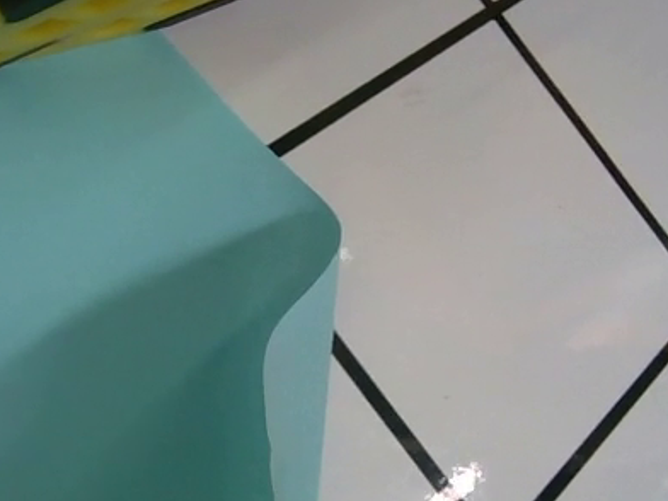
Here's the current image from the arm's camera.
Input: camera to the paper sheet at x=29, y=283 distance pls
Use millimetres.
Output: ~122 mm
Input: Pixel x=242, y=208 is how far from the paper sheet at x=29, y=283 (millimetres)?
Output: ~46 mm
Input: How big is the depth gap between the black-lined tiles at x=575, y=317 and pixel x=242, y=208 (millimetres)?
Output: ~29 mm
